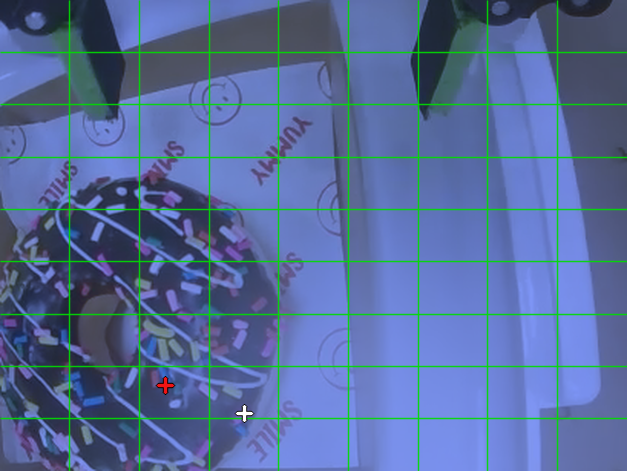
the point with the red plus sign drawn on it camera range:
13.1 centimetres
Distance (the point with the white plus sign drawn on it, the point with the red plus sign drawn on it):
2.1 centimetres
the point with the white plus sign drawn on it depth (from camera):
13.4 centimetres
